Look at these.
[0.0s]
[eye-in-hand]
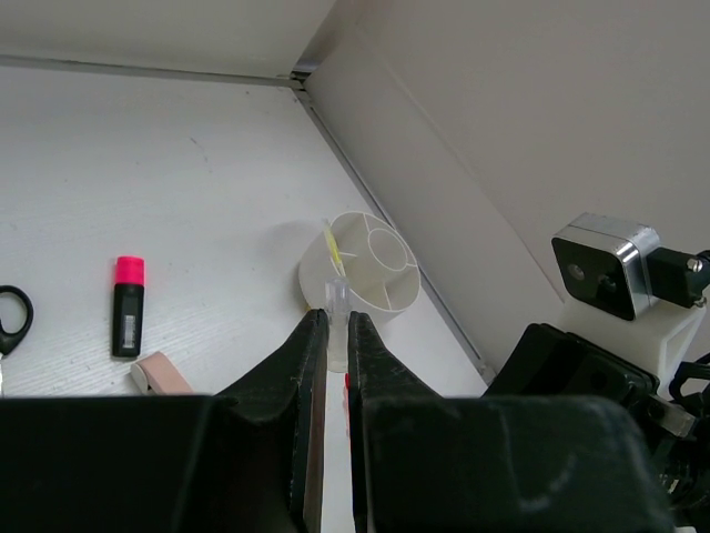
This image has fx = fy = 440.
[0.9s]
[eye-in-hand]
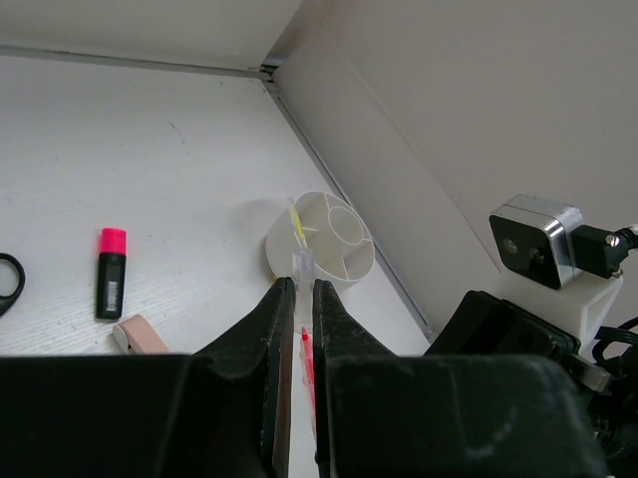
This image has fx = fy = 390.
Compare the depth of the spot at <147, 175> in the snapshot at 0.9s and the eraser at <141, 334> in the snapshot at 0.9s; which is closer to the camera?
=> eraser at <141, 334> in the snapshot at 0.9s
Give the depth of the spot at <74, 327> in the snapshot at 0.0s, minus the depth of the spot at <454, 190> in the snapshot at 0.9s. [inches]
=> -12.7
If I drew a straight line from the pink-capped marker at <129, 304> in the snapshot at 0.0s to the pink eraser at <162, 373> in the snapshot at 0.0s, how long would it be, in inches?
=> 3.3
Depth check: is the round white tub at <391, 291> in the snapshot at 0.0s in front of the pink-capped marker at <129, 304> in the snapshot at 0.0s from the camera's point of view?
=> no
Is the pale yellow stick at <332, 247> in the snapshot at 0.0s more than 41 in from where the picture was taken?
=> no
